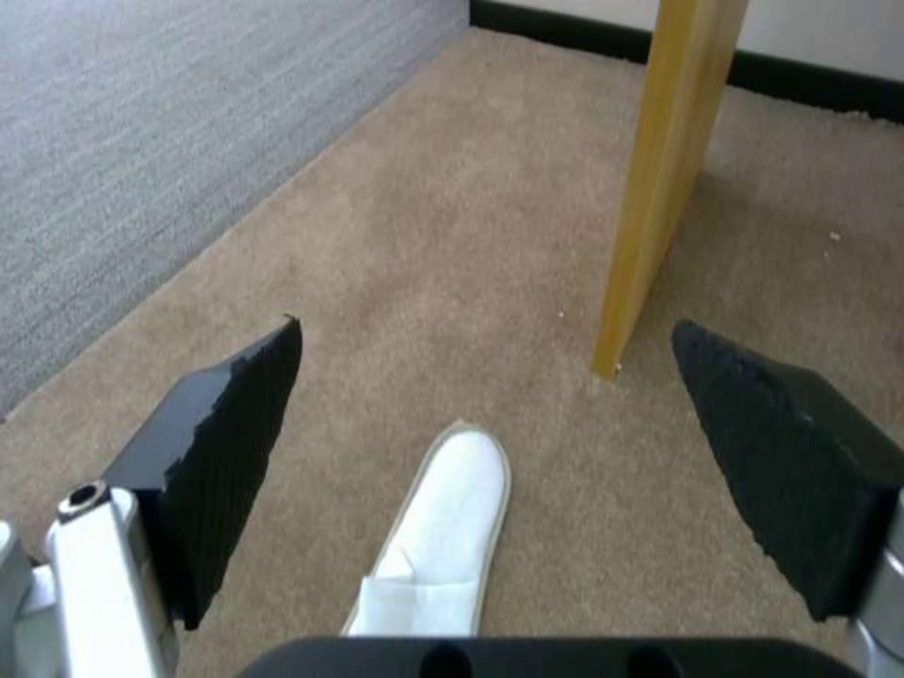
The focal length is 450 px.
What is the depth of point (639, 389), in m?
0.485
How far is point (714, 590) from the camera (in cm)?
37.0
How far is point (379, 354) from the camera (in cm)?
53.6
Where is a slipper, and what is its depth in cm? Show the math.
Position in the image: (425, 587)
Opposite edges: (394, 524), (490, 563)
Span in the image = sqrt((490 - 394)^2 + (563 - 524)^2) = 104 px
True span: about 8.7 cm
Distance from the camera = focal length * true span / span in the image = 450 * 8.7 / 104 = 37.6 cm
